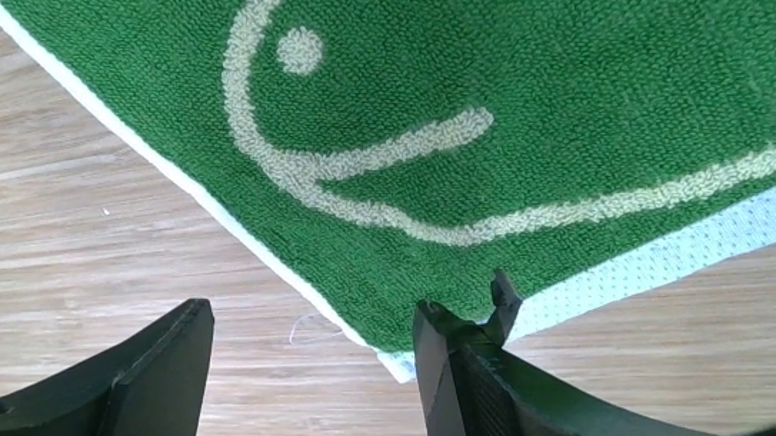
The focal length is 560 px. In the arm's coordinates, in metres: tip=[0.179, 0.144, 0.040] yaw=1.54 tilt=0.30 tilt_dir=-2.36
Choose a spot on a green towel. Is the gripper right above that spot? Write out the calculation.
Green towel: pixel (415, 97)
Where the gripper would land: (334, 244)
Offset right in the image ≈ 0.019 m
Offset up in the image ≈ 0.050 m
Image right, in the arm's axes = (cos(yaw), sin(yaw)) = (cos(1.54), sin(1.54)) = (0.031, 1.000)
Image up, in the arm's axes = (-sin(yaw), cos(yaw)) = (-1.000, 0.031)
Move = offset right * image right + offset up * image up = 0.019 * (0.031, 1.000) + 0.050 * (-1.000, 0.031) = (-0.049, 0.021) m
Target = tip + move = (0.179, 0.144) + (-0.049, 0.021) = (0.130, 0.165) m
Distance to move = sqrt((-0.049)^2 + 0.021^2) = 0.053 m
Lined up (within 0.02 m)? 0.053 >= 0.02, so no
